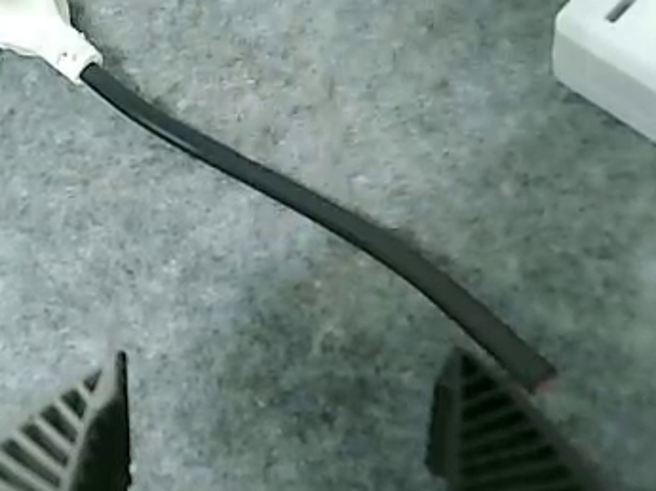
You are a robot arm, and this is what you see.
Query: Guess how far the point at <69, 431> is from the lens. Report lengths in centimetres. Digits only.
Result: 10.5
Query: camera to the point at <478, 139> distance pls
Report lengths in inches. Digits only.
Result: 6.3
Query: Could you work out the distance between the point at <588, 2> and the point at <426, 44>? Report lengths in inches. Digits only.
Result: 1.3
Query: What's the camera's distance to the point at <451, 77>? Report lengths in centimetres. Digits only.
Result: 16.4
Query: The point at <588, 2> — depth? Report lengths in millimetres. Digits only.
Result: 145
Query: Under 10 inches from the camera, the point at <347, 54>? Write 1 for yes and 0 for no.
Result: 1
